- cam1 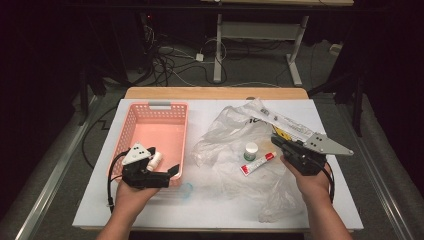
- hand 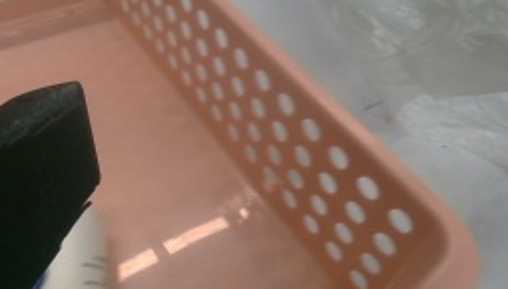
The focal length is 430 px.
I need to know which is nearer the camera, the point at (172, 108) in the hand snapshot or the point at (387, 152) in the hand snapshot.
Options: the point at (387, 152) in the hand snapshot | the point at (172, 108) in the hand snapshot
the point at (387, 152) in the hand snapshot
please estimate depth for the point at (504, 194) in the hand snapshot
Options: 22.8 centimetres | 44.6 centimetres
22.8 centimetres
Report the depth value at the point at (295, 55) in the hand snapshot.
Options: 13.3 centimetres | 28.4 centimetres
28.4 centimetres
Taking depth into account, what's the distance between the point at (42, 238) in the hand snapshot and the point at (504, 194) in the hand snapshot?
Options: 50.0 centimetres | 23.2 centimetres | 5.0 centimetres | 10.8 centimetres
23.2 centimetres
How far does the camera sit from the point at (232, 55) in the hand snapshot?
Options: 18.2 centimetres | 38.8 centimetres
18.2 centimetres
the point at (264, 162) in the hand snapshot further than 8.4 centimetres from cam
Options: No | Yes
Yes
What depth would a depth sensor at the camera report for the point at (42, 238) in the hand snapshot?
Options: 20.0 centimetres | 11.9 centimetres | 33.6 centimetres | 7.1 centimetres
7.1 centimetres
